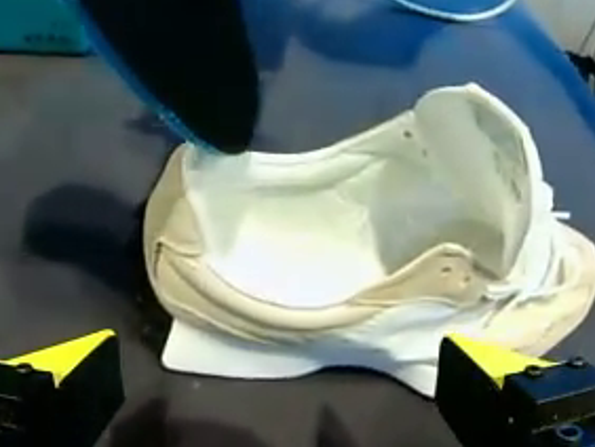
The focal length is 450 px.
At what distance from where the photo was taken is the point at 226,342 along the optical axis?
0.207 m

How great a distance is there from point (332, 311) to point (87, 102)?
0.282 metres

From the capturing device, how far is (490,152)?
0.566 feet

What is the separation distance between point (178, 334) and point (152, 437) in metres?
0.059

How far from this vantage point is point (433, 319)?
0.616ft

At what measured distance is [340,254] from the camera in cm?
23.8

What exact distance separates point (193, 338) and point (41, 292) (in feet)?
0.348

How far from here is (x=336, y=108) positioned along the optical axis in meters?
0.384

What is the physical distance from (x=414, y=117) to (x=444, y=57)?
346 millimetres

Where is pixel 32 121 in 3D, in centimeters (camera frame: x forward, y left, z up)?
(31.0, 21.5, 7.8)

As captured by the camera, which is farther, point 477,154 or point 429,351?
point 429,351

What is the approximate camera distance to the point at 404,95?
41.7cm

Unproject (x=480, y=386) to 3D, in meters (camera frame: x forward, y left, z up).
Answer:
(0.082, -0.037, -0.034)

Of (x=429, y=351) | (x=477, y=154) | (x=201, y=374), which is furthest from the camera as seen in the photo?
(x=201, y=374)

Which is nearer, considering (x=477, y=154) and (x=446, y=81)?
(x=477, y=154)

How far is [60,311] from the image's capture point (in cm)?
23.1

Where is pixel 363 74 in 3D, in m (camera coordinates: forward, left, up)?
(0.426, -0.067, 0.148)

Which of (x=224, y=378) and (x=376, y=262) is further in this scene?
(x=376, y=262)

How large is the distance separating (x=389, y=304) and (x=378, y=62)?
13.49 inches

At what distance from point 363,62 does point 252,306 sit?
1.136 feet

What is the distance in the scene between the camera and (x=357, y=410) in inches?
9.17

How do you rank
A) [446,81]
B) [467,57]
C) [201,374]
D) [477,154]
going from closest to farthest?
[477,154] < [201,374] < [446,81] < [467,57]

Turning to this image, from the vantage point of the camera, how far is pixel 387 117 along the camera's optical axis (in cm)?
39.1
